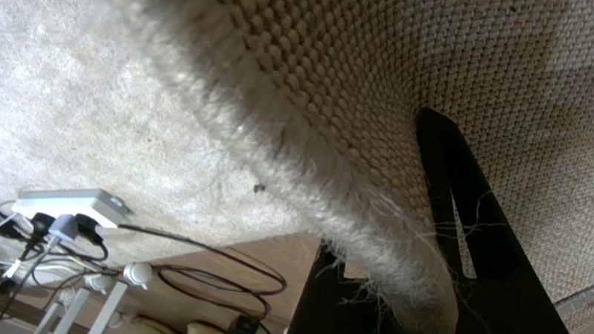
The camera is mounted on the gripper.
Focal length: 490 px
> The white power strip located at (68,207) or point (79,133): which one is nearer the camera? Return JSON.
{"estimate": "point (79,133)"}
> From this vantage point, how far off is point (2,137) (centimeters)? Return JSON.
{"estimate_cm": 96.0}
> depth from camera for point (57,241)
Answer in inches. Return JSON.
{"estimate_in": 44.1}
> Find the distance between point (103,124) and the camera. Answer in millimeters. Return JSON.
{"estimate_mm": 723}
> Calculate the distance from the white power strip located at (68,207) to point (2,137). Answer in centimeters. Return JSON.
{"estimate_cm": 17.7}
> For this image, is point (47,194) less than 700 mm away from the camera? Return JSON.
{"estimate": false}
